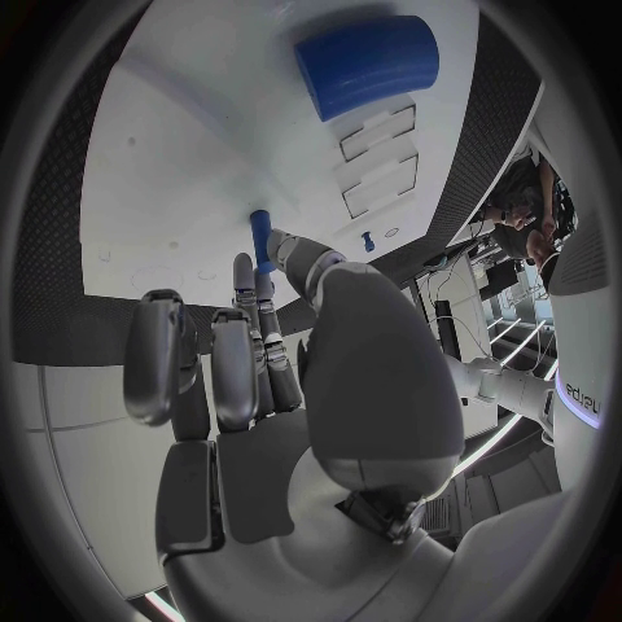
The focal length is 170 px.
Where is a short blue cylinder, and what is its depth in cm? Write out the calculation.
Location: (259, 220)
Edge pixels: (258, 210), (268, 272)
Span in the image = √((268 - 258)² + (272 - 210)²) = 63 px
Real span ≈ 4.6 cm
Depth = focal length × real span / span in the image = 170 × 4.6 / 63 = 12.4 cm
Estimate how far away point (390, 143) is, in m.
0.09
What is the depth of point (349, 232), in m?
0.21
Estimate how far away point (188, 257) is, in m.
0.15
